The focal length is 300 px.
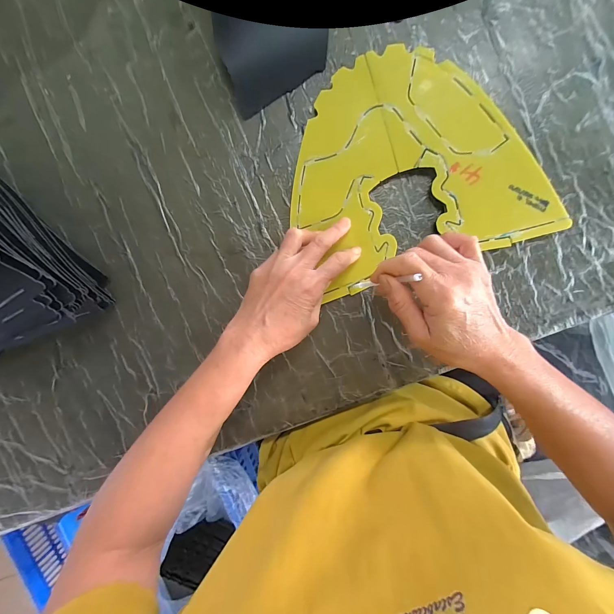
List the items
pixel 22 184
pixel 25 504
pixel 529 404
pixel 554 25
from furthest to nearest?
pixel 25 504 > pixel 22 184 > pixel 554 25 > pixel 529 404

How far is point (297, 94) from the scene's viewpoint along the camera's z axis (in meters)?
0.32

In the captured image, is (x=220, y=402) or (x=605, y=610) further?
(x=220, y=402)

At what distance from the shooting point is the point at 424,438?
267 mm

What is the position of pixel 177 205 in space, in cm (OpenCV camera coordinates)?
(-14.9, -11.6, 34.4)

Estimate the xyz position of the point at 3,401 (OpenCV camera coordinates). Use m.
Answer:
(-0.391, 0.122, 0.386)

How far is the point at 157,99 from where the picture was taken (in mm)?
331

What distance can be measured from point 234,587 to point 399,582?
0.319 ft

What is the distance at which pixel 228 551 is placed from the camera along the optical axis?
8.05 inches

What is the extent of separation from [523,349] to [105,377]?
446mm

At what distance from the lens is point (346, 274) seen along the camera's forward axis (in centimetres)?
32.8

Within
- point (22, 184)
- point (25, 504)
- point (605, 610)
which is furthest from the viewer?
point (25, 504)

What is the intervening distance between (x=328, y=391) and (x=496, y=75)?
14.39 inches

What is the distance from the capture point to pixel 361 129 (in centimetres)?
30.4

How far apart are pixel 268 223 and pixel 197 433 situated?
22.3 centimetres

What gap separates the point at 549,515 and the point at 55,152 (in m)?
0.93

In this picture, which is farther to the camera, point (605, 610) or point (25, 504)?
point (25, 504)

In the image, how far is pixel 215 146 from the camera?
1.085 ft

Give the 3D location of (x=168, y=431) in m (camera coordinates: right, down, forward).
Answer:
(-0.119, 0.107, 0.257)

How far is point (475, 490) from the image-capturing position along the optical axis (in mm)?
203

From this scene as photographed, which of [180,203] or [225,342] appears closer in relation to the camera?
[225,342]

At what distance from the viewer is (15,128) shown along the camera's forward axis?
348mm

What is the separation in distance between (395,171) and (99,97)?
1.109 ft
